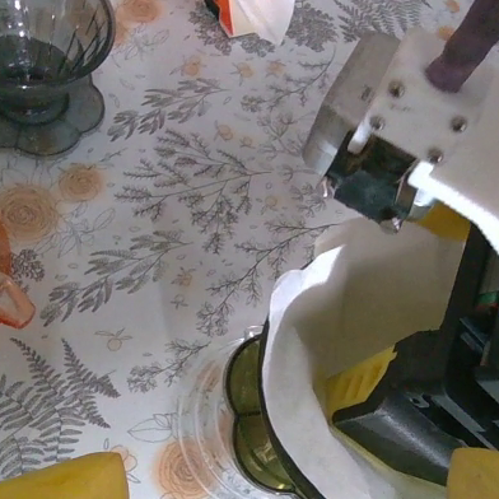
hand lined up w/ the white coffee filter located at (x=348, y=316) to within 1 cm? No.
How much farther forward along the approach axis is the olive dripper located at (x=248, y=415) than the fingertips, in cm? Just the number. 10.3
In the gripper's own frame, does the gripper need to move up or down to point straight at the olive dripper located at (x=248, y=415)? down
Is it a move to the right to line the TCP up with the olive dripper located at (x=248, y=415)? No.
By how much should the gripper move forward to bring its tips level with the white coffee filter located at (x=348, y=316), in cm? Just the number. 8.7
